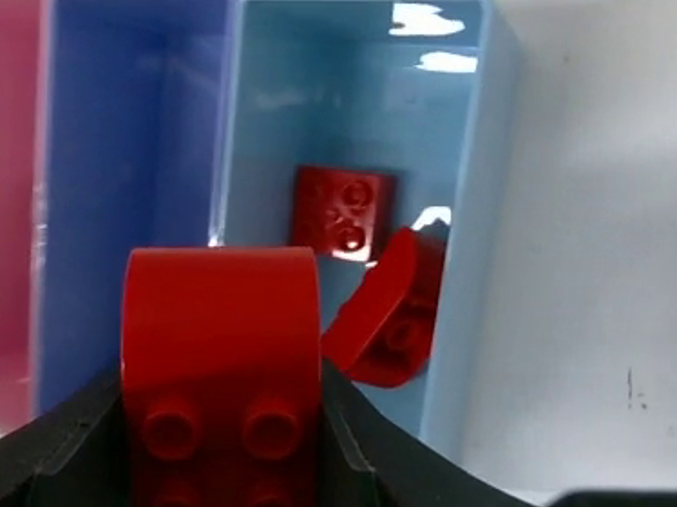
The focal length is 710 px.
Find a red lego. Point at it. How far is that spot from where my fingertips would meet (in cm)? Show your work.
Where the fingertips would meet: pixel (223, 372), depth ~ 14.9 cm
Red lego: pixel (221, 323), depth ~ 11.3 cm
Ahead = object depth - fingertip depth = 11.3 - 14.9 = -3.6 cm
Right of the fingertips ~ 0.1 cm
Down from the fingertips ~ -1.2 cm
Distance = sqrt(ahead**2 + right**2 + down**2) = sqrt((-3.6)**2 + 0.1**2 + (-1.2)**2) = 3.8 cm
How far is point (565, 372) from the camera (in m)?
0.25
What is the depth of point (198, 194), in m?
0.30
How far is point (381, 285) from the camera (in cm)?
24.0
